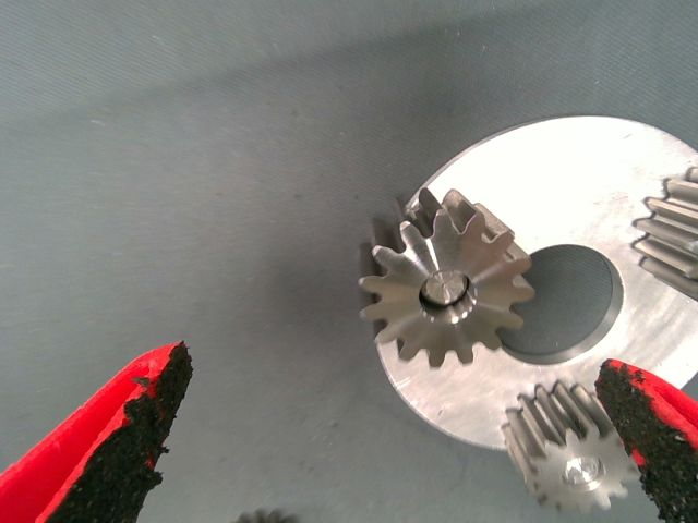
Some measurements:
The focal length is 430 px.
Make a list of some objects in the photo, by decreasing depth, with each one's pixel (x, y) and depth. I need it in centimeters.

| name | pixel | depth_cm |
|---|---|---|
| metal spur gear | [568, 452] | 16.0 |
| metal spur gear | [669, 247] | 15.0 |
| silver metal disc | [585, 181] | 15.0 |
| metal spur gear | [452, 278] | 13.1 |

